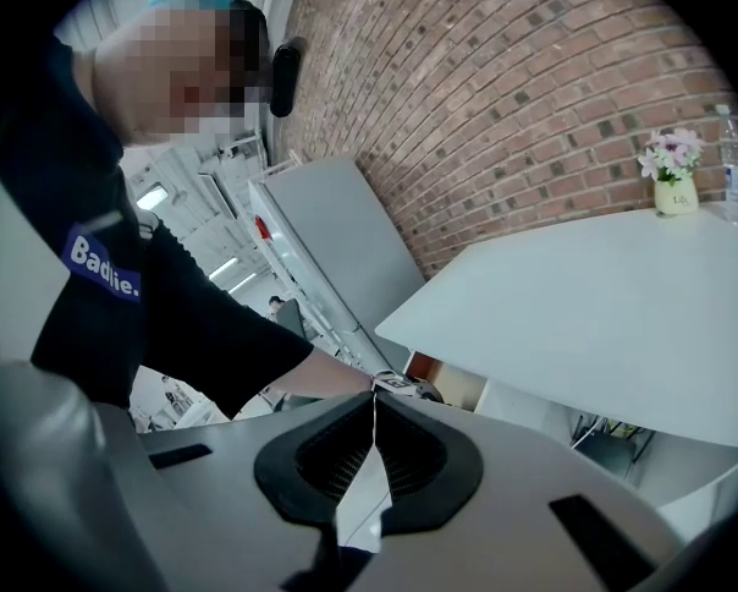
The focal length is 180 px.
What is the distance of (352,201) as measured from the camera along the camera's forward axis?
88.2 centimetres

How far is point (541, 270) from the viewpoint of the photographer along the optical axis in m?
0.32

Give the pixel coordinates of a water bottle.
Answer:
[736, 158]

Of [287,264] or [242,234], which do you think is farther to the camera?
[242,234]

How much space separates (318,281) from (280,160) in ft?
6.07

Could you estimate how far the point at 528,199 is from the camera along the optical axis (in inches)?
18.18

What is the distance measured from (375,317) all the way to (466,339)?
24.53 inches

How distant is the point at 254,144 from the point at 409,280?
211.9 centimetres

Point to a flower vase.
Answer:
(673,171)

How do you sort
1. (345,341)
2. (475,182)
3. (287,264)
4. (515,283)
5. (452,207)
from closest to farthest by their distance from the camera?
(515,283) < (475,182) < (452,207) < (287,264) < (345,341)

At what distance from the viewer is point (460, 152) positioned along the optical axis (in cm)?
54.1

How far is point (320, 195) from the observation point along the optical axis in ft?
2.66

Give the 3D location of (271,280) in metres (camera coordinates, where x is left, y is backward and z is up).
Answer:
(2.423, -4.335, 0.386)

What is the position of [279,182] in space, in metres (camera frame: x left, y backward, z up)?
(0.408, -0.723, 0.512)

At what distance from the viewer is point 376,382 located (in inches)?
13.98

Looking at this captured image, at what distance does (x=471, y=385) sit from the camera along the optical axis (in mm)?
452

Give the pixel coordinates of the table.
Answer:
(594, 305)

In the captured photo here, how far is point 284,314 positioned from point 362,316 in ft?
1.82

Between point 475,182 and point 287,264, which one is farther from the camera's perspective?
point 287,264

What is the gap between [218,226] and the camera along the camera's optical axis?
260.8cm
